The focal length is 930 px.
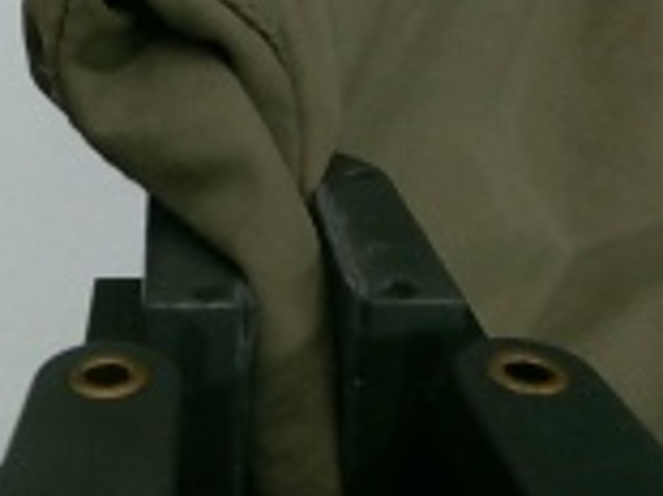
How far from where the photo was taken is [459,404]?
0.073m

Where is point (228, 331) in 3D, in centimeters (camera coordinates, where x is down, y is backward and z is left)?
(0.7, -8.1, 0.9)

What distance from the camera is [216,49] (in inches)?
3.66

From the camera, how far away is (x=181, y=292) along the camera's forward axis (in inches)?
3.20

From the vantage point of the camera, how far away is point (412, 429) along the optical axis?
0.084 meters

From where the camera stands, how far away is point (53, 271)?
29.3 cm

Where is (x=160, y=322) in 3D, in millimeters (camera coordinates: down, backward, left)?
(6, -79, 15)

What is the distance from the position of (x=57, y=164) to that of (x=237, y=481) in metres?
0.244

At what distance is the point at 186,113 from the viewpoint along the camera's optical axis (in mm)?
89

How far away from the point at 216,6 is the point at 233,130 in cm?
1.3

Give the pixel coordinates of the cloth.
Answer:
(562,117)

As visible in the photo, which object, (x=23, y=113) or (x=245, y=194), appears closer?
(x=245, y=194)

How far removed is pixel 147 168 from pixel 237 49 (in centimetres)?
1.5

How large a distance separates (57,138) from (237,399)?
0.249 metres

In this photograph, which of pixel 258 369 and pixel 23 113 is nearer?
pixel 258 369

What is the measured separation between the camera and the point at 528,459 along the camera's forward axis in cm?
6.5

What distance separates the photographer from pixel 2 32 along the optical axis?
316 mm
